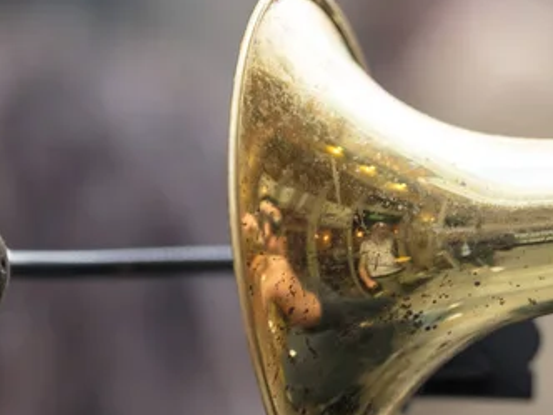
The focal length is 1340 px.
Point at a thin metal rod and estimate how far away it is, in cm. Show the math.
Location: (120, 262)
Edge pixels: (10, 264), (230, 259)
Span in the image = √((230 - 10)² + (264 - 259)²) = 220 px
True span ≈ 5.1 cm
Distance from the camera = focal length × true span / span in the image = 1340 × 5.1 / 220 = 31.1 cm
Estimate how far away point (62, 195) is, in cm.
38.7
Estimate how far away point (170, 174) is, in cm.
38.7
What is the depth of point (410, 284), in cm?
28.4
